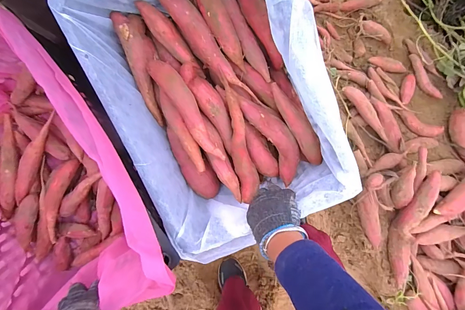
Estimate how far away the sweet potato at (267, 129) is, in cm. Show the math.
Opposite edges: (235, 92), (290, 184)
True span ≈ 21.8 cm
Span in the image = √((290 − 235)² + (184 − 92)²) = 107 px
Focal length ≈ 270 px
Depth = focal length × true span ÷ span in the image = 270 × 21.8 ÷ 107 = 55.0 cm
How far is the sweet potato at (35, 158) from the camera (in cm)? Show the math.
Opposite edges: (53, 110), (18, 205)
True span ≈ 21.5 cm
Span in the image = √((53 − 18)² + (205 − 110)²) = 101 px
Depth = focal length × true span ÷ span in the image = 270 × 21.5 ÷ 101 = 57.5 cm
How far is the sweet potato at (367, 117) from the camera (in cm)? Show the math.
Opposite edges: (345, 86), (387, 141)
True span ≈ 22.7 cm
Span in the image = √((387 − 345)² + (141 − 86)²) = 69 px
Depth = focal length × true span ÷ span in the image = 270 × 22.7 ÷ 69 = 88.8 cm
